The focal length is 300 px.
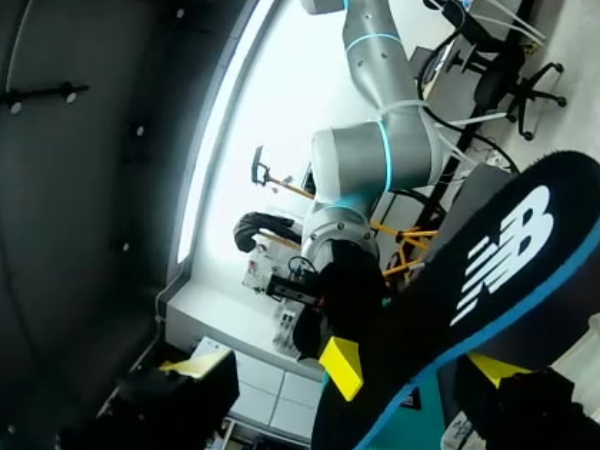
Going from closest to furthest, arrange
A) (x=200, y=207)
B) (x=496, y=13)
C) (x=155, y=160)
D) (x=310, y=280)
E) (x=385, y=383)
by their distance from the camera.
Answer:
(x=385, y=383) → (x=310, y=280) → (x=496, y=13) → (x=155, y=160) → (x=200, y=207)

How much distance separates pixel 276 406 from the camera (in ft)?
9.758

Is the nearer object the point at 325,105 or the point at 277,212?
the point at 325,105

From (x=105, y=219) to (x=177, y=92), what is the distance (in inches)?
65.89

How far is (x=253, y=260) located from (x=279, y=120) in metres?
1.791

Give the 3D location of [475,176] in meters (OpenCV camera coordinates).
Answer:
(0.465, -0.141, 0.707)

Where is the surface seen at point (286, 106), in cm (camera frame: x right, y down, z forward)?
(-17.8, -131.2, 316.1)

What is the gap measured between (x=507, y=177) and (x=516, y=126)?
1.974 metres

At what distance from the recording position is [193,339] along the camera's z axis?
148.20 inches

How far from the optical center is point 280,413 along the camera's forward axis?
9.537 feet

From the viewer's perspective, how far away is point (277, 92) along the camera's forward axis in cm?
314.4

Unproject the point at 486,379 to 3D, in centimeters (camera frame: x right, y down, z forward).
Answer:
(5.4, 4.6, 6.8)

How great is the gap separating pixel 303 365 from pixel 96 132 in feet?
11.985

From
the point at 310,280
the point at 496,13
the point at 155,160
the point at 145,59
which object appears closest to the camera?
the point at 310,280

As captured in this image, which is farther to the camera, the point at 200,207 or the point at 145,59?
the point at 200,207

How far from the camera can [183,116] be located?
308.5 centimetres

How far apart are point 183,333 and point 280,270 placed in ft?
5.458

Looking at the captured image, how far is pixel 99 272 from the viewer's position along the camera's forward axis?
3.141 meters

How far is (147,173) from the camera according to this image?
3368 mm

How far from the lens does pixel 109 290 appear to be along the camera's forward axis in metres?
3.397

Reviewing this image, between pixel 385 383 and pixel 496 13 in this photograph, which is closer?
pixel 385 383

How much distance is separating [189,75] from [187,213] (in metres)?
1.599

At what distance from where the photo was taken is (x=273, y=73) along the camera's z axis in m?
3.091
